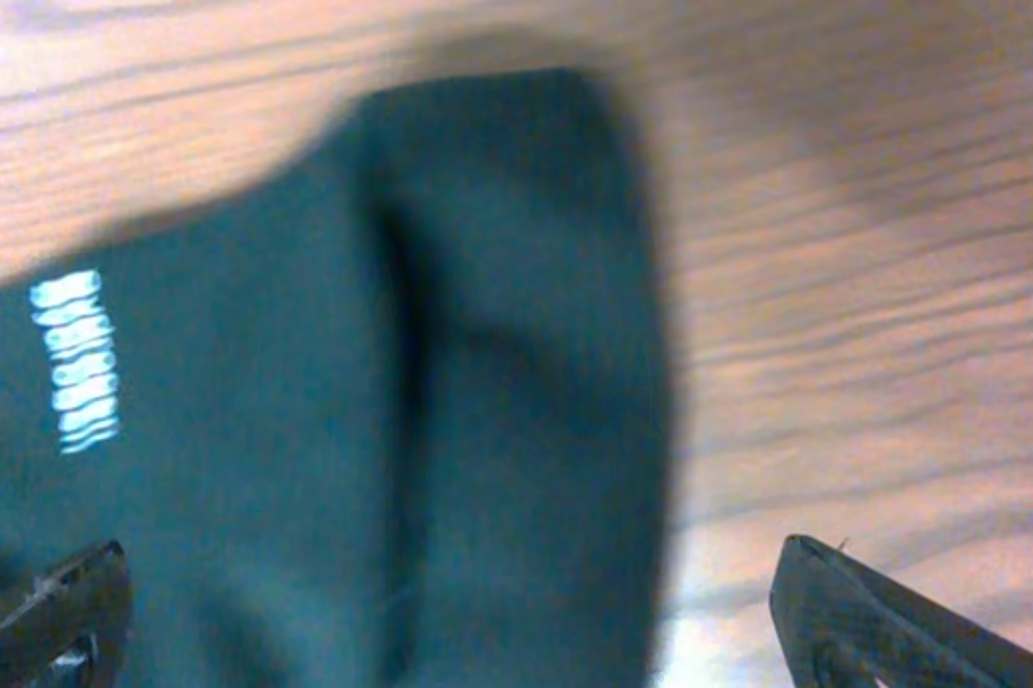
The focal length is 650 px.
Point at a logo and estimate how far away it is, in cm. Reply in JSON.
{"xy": [73, 319], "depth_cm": 26.7}
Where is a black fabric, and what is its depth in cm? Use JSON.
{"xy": [376, 474], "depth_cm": 22.3}
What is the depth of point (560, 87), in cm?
19.2
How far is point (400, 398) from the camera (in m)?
0.217
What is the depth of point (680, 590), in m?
0.193
